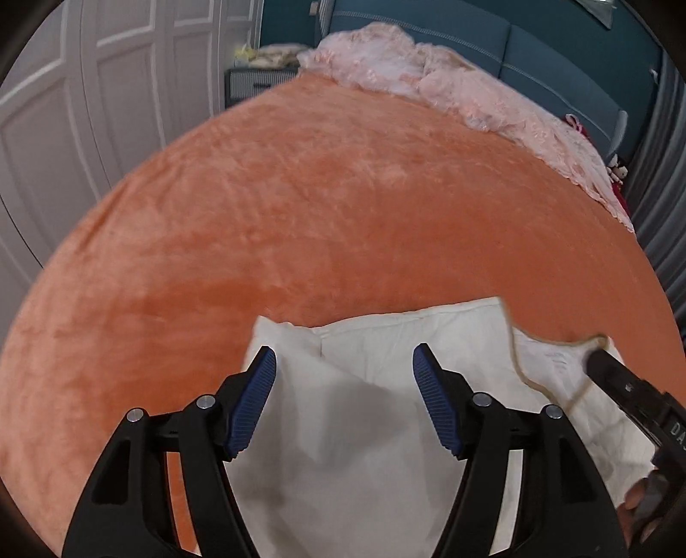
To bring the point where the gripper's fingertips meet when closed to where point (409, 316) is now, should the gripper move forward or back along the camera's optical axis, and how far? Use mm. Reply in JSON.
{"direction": "forward", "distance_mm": 60}

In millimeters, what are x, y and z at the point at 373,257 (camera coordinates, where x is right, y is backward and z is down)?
(29, -247, -21)

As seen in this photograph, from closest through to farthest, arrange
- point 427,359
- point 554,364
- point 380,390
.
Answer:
1. point 427,359
2. point 380,390
3. point 554,364

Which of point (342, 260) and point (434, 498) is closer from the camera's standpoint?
point (434, 498)

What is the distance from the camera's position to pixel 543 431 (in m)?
0.05

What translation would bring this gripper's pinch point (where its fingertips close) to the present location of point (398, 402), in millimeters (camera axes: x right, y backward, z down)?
(35, -19, 41)

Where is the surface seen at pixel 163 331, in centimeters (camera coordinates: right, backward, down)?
(-13.4, -16.3, 3.8)

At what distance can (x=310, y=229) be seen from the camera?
10.06 inches

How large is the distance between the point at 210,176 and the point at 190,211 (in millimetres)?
72

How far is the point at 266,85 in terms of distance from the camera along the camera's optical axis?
1049 millimetres

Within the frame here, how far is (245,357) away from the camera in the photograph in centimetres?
16.2

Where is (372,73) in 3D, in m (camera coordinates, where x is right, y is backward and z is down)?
(0.105, -0.722, -0.730)

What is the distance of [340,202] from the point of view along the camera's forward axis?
0.958ft

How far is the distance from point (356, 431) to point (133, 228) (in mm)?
282

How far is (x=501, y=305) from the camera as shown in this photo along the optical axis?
20.2 centimetres

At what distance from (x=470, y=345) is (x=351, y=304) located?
10.0 centimetres

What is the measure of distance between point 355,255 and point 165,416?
0.673ft

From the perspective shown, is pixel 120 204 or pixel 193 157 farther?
pixel 193 157

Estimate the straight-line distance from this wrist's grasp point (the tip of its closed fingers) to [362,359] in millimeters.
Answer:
42

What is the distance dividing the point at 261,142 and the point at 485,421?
1.401ft

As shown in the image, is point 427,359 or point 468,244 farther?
point 468,244

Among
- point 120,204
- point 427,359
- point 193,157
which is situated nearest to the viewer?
point 427,359

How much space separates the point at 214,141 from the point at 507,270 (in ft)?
1.52

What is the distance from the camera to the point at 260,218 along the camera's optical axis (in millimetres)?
253

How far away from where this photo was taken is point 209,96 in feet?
3.27

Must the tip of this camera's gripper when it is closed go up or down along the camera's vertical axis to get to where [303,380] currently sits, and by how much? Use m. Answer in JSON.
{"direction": "down", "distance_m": 0.024}

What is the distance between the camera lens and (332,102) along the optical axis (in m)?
0.56
